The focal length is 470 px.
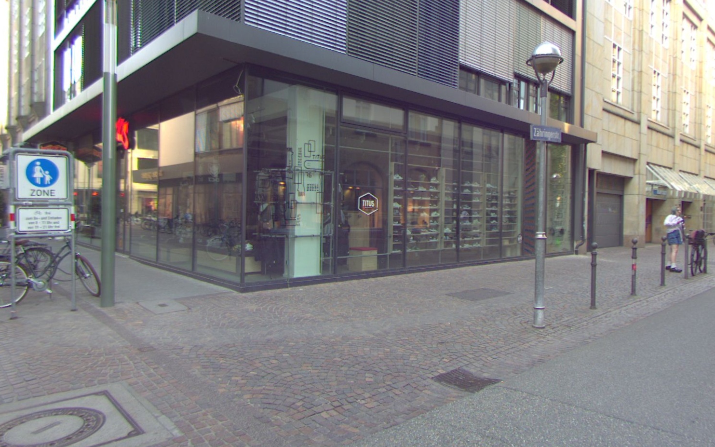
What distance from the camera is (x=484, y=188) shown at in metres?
13.4

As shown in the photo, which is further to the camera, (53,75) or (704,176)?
(704,176)

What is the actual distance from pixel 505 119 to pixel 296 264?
24.3 ft

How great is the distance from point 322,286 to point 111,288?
3.60 metres

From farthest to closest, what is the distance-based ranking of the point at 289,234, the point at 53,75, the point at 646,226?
1. the point at 646,226
2. the point at 53,75
3. the point at 289,234

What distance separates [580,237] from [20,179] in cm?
1639

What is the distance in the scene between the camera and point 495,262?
12834mm

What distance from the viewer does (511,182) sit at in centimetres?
1477

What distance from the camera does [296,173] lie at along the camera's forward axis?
9.39 metres

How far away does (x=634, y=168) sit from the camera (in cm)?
2142

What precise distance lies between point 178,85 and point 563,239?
13.6 m

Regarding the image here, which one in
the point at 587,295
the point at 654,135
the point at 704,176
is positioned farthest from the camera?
the point at 704,176

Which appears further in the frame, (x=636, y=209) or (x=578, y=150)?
(x=636, y=209)

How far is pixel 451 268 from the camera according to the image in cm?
1129

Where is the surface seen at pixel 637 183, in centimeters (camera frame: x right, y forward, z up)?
(1282, 2149, 174)

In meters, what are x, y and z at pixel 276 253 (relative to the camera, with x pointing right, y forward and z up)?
(-1.55, 9.11, -0.54)

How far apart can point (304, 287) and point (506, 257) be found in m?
7.54

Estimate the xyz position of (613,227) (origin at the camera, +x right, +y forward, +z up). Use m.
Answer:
(11.87, 21.85, -0.17)

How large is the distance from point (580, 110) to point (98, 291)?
16388mm

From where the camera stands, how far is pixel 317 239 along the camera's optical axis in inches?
390

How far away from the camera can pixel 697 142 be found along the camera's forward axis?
28.4 metres

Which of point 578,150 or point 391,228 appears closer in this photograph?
point 391,228

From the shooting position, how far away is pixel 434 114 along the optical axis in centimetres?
1235
